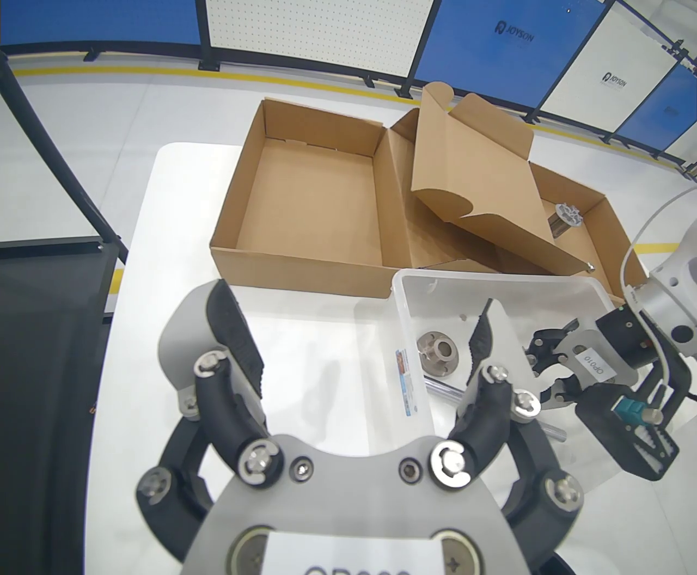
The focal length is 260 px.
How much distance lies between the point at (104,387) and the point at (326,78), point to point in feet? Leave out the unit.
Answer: 7
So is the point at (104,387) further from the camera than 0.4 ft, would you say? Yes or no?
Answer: yes
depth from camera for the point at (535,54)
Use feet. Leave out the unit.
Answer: 6
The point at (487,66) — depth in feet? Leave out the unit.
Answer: 6
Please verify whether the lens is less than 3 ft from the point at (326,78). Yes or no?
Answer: no
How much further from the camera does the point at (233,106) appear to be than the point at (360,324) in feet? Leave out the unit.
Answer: 4
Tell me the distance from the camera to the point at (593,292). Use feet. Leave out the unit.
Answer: 1
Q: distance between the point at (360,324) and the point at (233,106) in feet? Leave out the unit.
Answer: 6
